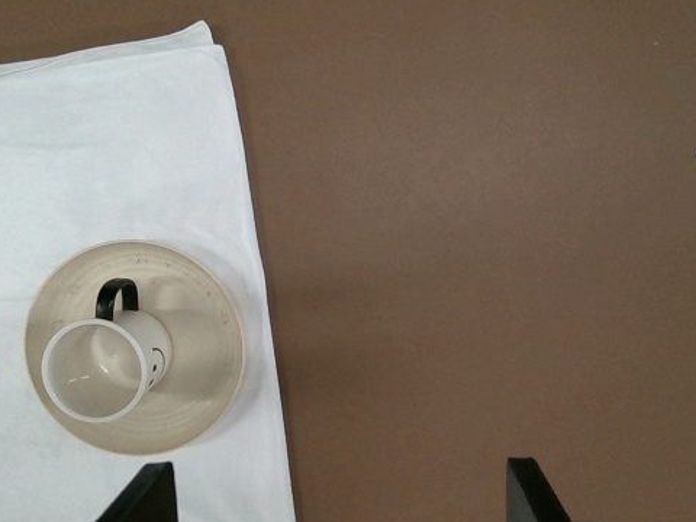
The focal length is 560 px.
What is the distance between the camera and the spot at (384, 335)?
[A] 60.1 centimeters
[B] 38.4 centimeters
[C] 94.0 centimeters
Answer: A
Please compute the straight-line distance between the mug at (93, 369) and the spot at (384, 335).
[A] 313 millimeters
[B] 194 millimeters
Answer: A
